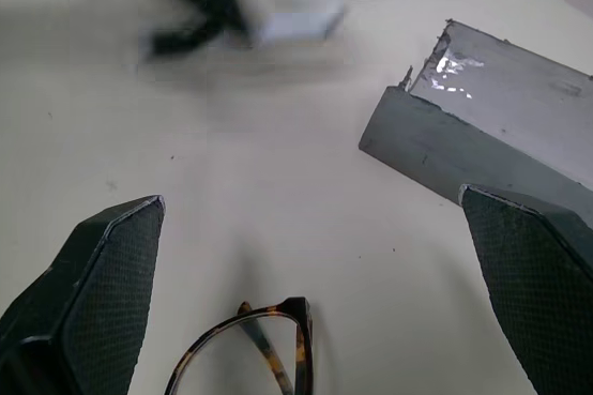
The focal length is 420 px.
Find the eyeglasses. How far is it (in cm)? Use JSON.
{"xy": [248, 377], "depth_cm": 13.5}
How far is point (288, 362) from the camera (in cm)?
14.0
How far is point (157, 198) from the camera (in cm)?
10.0
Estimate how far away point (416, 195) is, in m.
0.201
